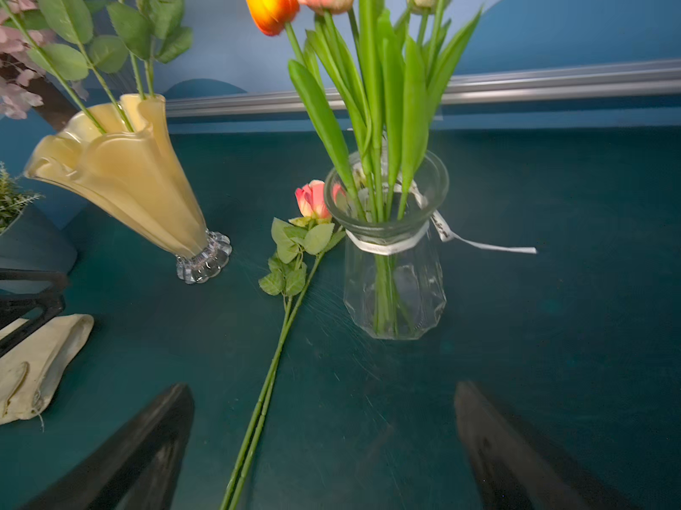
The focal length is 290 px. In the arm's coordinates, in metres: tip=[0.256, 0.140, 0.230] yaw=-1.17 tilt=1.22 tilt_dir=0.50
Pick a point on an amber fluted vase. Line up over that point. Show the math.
Amber fluted vase: pixel (130, 176)
Where the gripper would land: (379, 481)
Error right in the image ≈ -0.215 m
Error up in the image ≈ 0.225 m
Image right, in the arm's axes = (cos(yaw), sin(yaw)) = (cos(-1.17), sin(-1.17)) = (0.390, -0.921)
Image up, in the arm's axes = (-sin(yaw), cos(yaw)) = (0.921, 0.390)
Move = error right × image right + error up × image up = -0.215 × (0.390, -0.921) + 0.225 × (0.921, 0.390) = (0.123, 0.286) m
Goal = tip + move = (0.256, 0.140) + (0.123, 0.286) = (0.379, 0.426) m
Distance to move = √(0.123² + 0.286²) = 0.311 m
Already lined up (within 0.02 m)? 0.311 ≥ 0.02, so no
